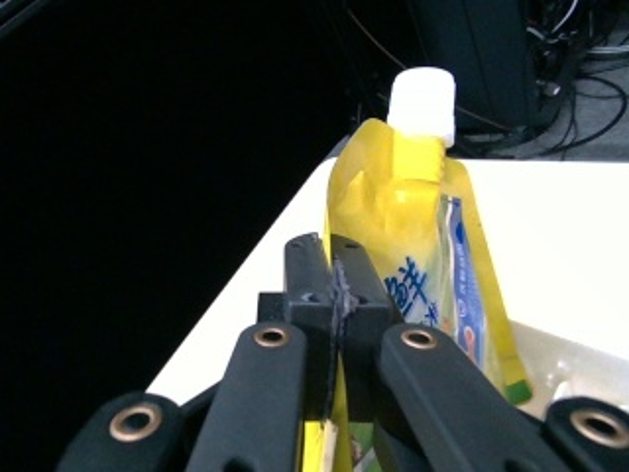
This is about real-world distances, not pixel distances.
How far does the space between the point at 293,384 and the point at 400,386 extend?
17 mm

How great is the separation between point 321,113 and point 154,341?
0.856 m

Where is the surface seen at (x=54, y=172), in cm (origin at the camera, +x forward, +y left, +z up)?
(81.6, 52.6, 12.9)

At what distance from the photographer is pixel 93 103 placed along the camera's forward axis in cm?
84.7

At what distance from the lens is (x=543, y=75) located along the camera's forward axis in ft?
4.329

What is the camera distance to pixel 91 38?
0.823m

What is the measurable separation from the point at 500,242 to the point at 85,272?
2.772 ft

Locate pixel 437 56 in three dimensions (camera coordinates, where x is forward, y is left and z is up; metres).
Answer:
(1.304, -0.362, 0.536)

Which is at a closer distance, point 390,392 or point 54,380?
point 390,392

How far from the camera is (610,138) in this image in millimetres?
1269

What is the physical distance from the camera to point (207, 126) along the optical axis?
106.5 cm

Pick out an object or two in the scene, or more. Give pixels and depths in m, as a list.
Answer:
- yellow spout pouch (411, 236): 0.145 m

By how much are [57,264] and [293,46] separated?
2.883 feet

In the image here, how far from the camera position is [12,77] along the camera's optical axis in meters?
0.732

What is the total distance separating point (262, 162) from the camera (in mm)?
1222

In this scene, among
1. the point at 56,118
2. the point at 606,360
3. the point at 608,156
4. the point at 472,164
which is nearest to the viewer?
the point at 606,360

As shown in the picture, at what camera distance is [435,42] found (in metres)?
1.267

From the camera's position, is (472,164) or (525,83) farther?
(525,83)
